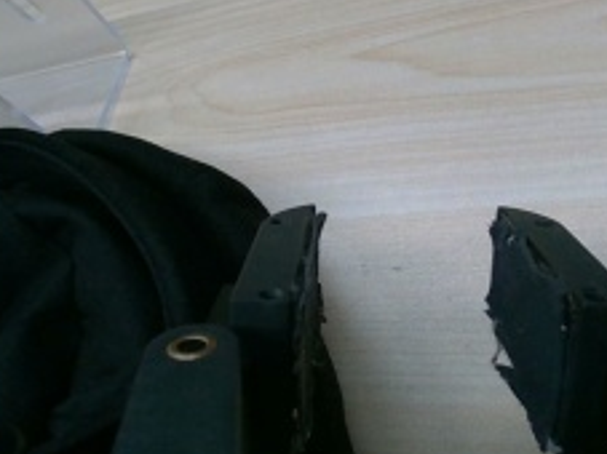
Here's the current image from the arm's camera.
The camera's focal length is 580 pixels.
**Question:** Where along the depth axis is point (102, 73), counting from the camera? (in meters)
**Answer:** approx. 0.281 m

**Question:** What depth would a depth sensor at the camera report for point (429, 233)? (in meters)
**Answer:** approx. 0.171 m

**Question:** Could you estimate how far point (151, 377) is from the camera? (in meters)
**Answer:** approx. 0.067 m

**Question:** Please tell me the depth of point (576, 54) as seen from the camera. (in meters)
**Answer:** approx. 0.178 m

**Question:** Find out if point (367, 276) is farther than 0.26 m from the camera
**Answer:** no

